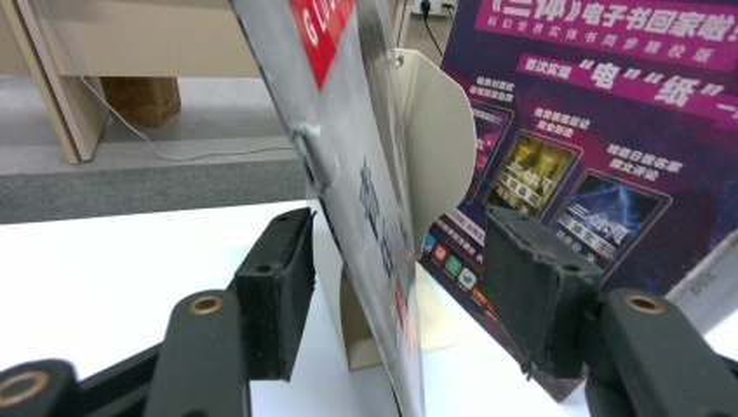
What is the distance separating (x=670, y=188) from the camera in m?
0.176

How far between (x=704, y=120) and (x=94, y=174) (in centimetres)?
165.9

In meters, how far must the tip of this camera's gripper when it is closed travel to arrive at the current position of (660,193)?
0.147

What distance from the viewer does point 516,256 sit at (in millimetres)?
87

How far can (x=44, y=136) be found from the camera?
148.8cm

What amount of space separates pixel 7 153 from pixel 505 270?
73.87 inches

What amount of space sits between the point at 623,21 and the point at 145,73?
1455 mm

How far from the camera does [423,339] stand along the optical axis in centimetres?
26.4

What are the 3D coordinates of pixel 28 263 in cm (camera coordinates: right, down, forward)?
(-24.6, 3.9, 27.1)

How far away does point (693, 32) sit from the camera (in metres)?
0.160

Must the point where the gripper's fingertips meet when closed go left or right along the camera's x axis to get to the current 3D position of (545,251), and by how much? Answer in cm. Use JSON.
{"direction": "right", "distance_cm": 2.8}

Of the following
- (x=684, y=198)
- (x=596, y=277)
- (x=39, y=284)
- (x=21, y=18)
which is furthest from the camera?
(x=21, y=18)

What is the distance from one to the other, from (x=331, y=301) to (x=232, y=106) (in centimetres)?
187.0

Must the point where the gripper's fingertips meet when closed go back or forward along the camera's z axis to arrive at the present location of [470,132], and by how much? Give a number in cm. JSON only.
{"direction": "forward", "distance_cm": 9.6}

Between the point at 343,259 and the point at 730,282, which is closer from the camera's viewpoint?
the point at 343,259

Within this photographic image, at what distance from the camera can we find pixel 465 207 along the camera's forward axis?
0.276 metres

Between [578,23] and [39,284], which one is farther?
[39,284]

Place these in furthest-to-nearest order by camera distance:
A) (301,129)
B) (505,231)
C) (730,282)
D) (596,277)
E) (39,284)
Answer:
(39,284) → (730,282) → (505,231) → (596,277) → (301,129)

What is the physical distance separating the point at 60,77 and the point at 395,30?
1148 millimetres

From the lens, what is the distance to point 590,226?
0.208 metres

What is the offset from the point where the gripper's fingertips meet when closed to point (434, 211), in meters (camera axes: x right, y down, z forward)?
(0.034, -0.006, 0.138)

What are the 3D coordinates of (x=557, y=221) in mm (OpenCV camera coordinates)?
(112, 8, 222)

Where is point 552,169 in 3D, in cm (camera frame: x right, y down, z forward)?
(10.7, -2.3, 22.0)

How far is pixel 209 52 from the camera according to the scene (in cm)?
129.0

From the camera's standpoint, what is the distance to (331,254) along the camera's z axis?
24.1cm

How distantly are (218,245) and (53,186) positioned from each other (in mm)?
1368
